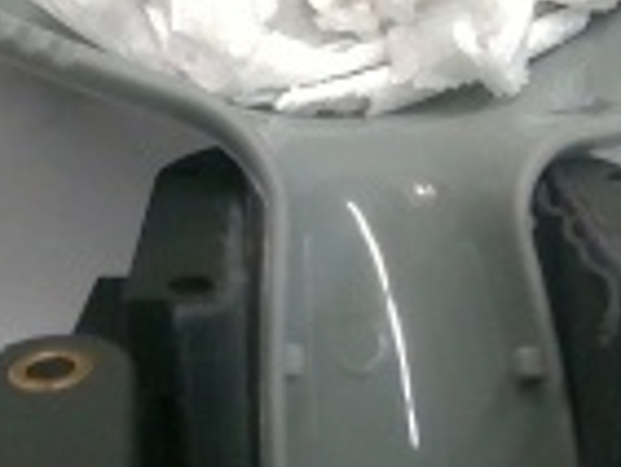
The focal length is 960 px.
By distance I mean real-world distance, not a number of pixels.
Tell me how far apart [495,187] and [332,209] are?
0.69 inches

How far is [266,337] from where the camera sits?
0.297 ft

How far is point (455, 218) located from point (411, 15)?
39 millimetres

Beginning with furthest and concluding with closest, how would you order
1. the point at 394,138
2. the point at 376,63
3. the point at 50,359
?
the point at 376,63
the point at 394,138
the point at 50,359

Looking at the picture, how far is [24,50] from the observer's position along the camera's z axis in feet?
0.315

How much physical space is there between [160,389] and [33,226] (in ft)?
0.229

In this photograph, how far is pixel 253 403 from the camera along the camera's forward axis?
8.7 cm

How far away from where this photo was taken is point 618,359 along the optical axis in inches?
3.30

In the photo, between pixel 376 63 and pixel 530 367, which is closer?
pixel 530 367

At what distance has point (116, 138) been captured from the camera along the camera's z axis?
0.509ft

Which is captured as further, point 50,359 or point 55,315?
point 55,315

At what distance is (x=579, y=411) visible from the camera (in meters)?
0.090

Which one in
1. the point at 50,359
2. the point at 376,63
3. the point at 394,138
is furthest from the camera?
the point at 376,63

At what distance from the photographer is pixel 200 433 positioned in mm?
82

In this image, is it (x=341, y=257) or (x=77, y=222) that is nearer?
(x=341, y=257)

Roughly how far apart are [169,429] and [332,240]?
26 millimetres

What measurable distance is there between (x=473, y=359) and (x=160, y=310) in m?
0.030

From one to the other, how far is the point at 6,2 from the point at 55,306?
0.044 metres

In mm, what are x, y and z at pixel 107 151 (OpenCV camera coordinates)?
(-32, -13, 154)

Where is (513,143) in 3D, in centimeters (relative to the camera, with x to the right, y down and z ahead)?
(2.2, -1.0, 10.6)

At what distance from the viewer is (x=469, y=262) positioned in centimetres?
9.6

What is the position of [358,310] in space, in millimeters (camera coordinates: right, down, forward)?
(5, 8, 93)

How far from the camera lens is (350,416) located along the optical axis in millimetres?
88
